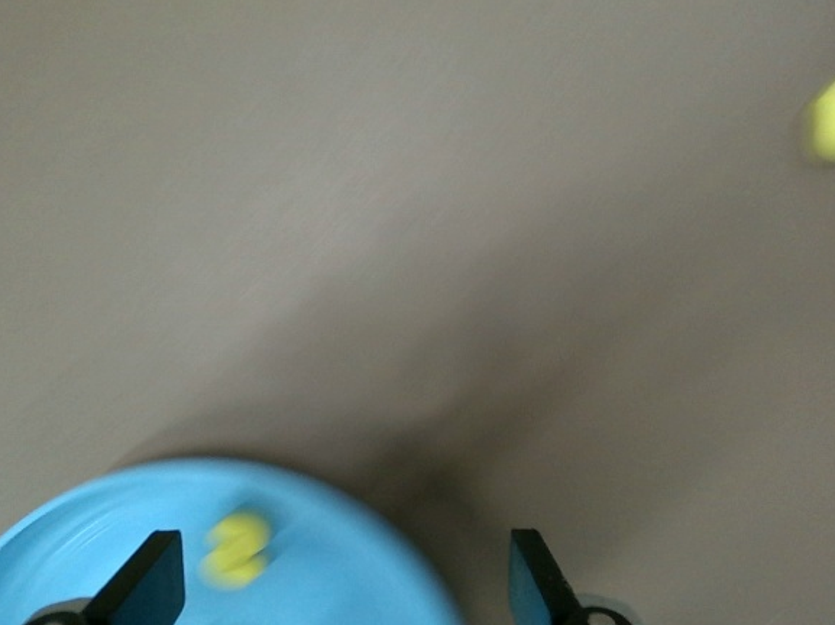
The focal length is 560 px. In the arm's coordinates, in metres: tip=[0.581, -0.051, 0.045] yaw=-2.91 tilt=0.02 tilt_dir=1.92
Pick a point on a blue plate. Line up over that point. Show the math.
Blue plate: pixel (345, 598)
Spot straight below the gripper: (356, 474)
Error right in the picture ≈ -0.005 m
Error up in the picture ≈ -0.046 m
Picture right, in the arm's axes = (cos(yaw), sin(yaw)) = (cos(-2.91), sin(-2.91)) = (-0.973, -0.230)
Picture up, in the arm's axes = (-sin(yaw), cos(yaw)) = (0.230, -0.973)
Move = error right × picture right + error up × picture up = -0.005 × (-0.973, -0.230) + (-0.046) × (0.230, -0.973) = (-0.006, 0.046) m
New position = tip + move = (0.581, -0.051) + (-0.006, 0.046) = (0.575, -0.005) m
Length of the move = √((-0.006)² + 0.046²) = 0.046 m
Lined up before moving (within 0.02 m)? 0.046 ≥ 0.02, so no
